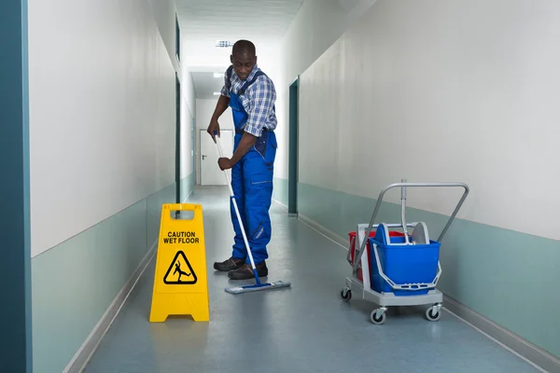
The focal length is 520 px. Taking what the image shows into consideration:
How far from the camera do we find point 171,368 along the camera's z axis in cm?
206

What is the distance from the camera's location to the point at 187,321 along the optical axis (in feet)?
8.82

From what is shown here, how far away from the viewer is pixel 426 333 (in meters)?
2.57

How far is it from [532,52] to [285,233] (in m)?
4.23

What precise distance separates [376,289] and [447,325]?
1.32ft

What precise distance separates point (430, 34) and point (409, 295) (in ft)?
5.42

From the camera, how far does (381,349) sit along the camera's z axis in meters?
2.34

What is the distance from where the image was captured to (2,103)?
4.50 ft

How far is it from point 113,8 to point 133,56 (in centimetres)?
70

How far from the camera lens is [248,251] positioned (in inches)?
135

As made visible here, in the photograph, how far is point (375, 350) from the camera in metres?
2.33

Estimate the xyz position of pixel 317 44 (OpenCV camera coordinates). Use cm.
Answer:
(49, -186, 677)

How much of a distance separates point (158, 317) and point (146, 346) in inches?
14.1

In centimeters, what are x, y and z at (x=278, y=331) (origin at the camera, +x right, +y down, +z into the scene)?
(-1, 71, 254)

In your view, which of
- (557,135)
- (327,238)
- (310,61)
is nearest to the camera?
(557,135)

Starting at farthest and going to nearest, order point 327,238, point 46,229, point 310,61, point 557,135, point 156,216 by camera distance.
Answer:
1. point 310,61
2. point 327,238
3. point 156,216
4. point 557,135
5. point 46,229

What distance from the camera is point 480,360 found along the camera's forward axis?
2.22 meters

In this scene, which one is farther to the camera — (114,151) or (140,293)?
(140,293)

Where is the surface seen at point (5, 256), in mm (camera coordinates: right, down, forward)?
(-745, 191, 1404)

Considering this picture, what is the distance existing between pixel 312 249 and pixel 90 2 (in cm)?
335

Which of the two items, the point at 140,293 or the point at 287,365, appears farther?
the point at 140,293

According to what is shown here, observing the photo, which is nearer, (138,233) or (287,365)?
(287,365)

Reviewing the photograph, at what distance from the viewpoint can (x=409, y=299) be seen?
2.67m
